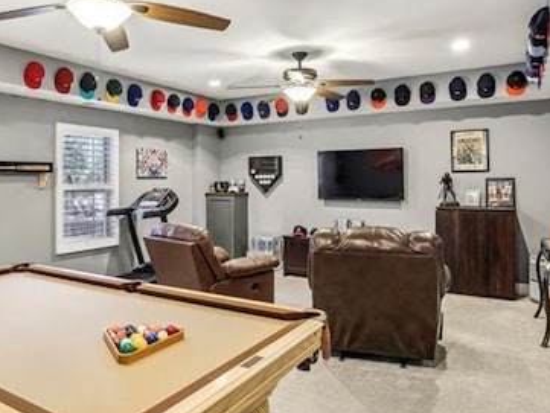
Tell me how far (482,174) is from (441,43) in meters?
2.29

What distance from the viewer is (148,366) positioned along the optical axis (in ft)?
5.36

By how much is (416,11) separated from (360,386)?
9.40 ft

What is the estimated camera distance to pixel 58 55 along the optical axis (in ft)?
15.6

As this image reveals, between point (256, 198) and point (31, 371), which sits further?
point (256, 198)

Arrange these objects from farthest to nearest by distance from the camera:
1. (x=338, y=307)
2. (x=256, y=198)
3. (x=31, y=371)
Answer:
(x=256, y=198)
(x=338, y=307)
(x=31, y=371)

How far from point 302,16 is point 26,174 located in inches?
135

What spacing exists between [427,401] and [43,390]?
97.0 inches

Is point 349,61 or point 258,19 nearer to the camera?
point 258,19

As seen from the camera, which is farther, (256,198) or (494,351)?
(256,198)

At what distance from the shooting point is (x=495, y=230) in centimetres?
570

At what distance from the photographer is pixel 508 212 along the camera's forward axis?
5.63 m

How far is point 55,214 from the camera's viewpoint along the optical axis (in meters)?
5.27

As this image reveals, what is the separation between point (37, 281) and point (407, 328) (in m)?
2.66

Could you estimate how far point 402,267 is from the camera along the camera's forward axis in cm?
348

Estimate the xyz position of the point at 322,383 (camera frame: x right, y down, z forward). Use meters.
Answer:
(0.32, 1.23, 3.32)

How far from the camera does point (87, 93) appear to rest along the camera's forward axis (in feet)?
16.9

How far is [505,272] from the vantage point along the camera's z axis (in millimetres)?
5706

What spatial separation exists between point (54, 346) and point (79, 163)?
4.26 metres

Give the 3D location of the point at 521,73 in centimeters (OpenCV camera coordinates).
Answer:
(273, -149, 539)

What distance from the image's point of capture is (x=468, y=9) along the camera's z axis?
12.3 feet

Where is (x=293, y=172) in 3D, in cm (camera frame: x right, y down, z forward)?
(27, -55, 755)

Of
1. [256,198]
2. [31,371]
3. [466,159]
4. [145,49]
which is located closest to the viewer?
[31,371]
